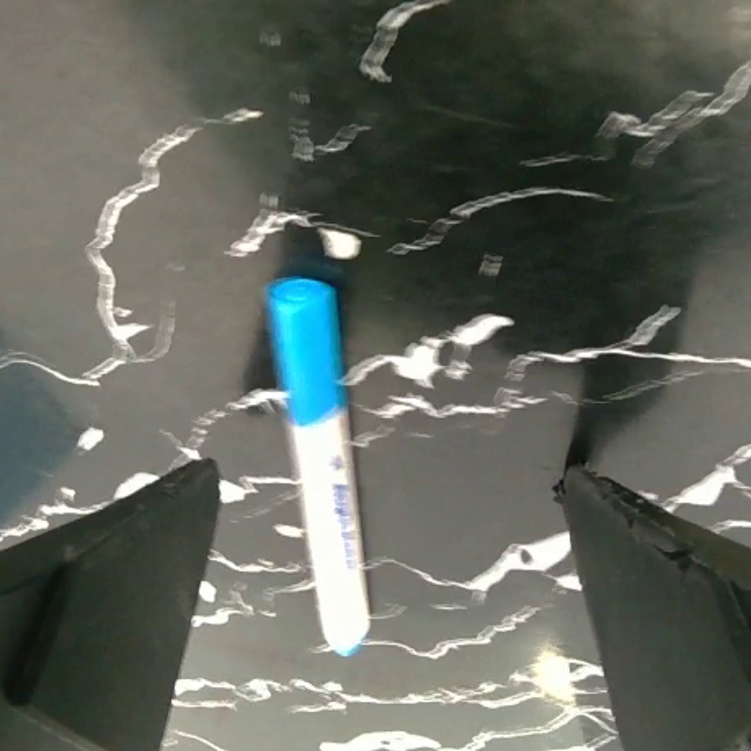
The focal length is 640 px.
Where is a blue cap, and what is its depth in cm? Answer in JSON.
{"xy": [306, 351], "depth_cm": 13.3}
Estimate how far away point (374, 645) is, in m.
0.210
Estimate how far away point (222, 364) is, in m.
0.149
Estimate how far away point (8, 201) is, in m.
0.132
